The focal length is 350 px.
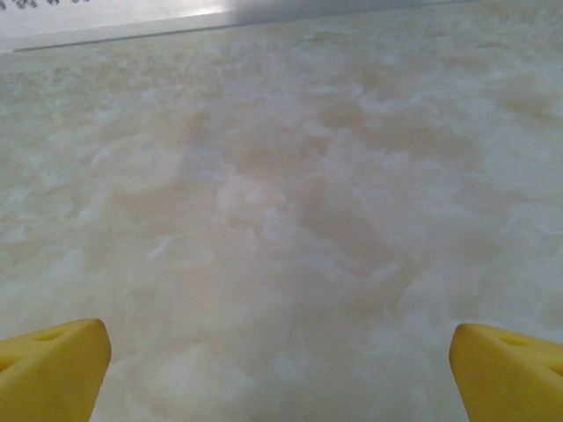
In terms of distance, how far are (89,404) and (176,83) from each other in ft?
0.926

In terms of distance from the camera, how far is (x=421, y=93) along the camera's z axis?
27.0cm

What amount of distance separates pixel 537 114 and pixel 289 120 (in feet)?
0.573

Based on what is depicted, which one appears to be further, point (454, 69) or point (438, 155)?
point (454, 69)

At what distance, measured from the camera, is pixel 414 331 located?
0.482 ft

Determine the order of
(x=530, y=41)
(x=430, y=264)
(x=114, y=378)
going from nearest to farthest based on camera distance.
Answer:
(x=114, y=378) → (x=430, y=264) → (x=530, y=41)

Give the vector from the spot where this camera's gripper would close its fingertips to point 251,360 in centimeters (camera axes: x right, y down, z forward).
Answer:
(-1.1, 2.7, 5.1)

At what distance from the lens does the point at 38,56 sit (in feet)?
1.251

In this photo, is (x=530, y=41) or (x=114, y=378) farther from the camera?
(x=530, y=41)

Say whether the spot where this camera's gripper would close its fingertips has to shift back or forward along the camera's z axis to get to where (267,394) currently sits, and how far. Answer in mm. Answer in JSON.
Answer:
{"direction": "forward", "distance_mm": 41}

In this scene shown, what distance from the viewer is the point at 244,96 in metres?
0.288

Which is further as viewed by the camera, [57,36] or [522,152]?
[57,36]

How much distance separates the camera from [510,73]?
28.0 cm

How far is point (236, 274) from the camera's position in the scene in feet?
0.568

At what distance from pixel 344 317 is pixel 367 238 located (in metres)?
0.047

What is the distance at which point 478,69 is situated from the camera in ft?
0.947

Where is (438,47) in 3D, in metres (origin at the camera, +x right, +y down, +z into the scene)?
(0.152, -0.155, 0.319)

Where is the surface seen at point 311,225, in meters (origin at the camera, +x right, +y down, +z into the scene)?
(0.020, 0.006, 0.190)

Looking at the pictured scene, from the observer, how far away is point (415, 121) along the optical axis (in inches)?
9.69

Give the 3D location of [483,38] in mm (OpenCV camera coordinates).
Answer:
(198, -168, 326)

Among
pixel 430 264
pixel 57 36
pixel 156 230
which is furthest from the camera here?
pixel 57 36

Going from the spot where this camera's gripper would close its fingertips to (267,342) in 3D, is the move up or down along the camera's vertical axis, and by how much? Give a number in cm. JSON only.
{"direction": "down", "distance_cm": 2.1}

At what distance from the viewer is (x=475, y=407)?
0.273 feet

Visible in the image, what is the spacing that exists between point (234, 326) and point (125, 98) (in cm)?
24.1

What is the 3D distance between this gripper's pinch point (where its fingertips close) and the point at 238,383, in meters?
0.059

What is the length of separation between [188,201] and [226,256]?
49mm
